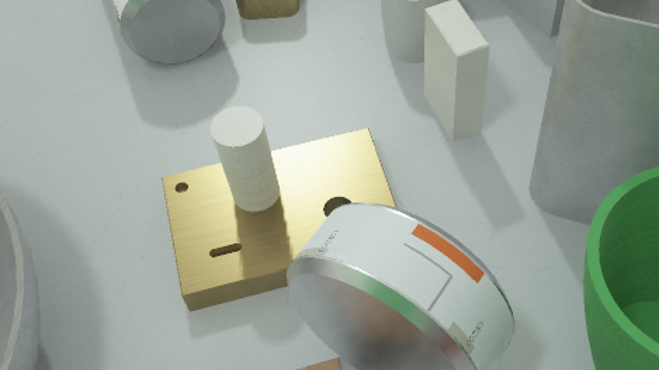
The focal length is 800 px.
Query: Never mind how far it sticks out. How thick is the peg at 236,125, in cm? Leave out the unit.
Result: 2.2
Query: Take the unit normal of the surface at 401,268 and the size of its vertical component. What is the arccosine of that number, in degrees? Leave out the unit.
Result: 6
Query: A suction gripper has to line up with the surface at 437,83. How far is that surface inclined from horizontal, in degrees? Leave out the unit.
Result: 90
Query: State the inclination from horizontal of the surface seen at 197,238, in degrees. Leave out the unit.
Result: 0
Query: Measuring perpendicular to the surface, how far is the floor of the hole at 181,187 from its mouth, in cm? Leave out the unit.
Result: 0.3
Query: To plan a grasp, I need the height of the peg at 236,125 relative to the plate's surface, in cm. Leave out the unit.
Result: 4.6
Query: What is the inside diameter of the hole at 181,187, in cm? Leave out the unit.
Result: 0.6
